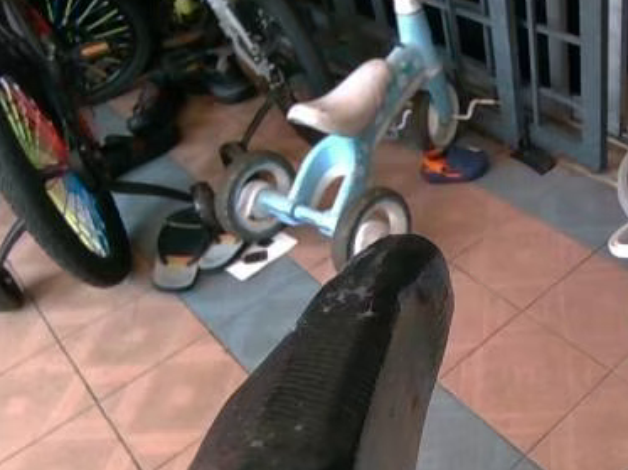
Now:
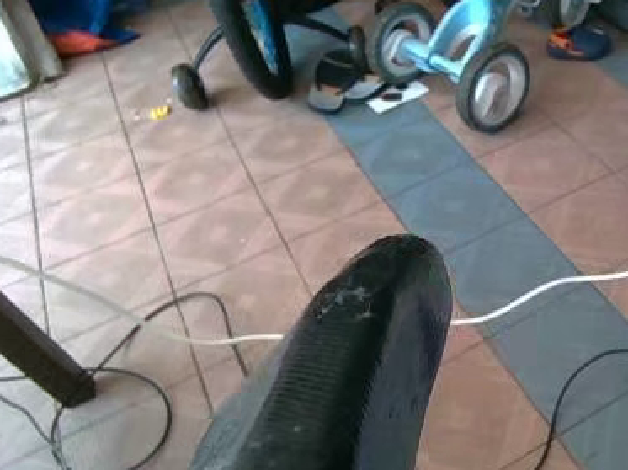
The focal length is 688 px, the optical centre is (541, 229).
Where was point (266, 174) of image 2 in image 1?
[111, 383]
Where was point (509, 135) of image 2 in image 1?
hidden
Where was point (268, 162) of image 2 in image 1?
[112, 367]
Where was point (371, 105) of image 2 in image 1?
[231, 271]
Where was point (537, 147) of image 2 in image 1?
hidden
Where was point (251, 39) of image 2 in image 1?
[66, 226]
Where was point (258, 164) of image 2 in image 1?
[99, 371]
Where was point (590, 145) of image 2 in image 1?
[490, 283]
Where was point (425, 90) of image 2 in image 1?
[293, 242]
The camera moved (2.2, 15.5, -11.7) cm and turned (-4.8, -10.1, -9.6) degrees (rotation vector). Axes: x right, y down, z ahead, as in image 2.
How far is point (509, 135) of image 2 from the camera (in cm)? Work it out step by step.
Match in image 1: hidden, so can't triangulate
Depth by eye ≈ 133.9 cm
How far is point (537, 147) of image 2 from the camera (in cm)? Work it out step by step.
Match in image 1: hidden, so can't triangulate
Depth by eye ≈ 130.9 cm
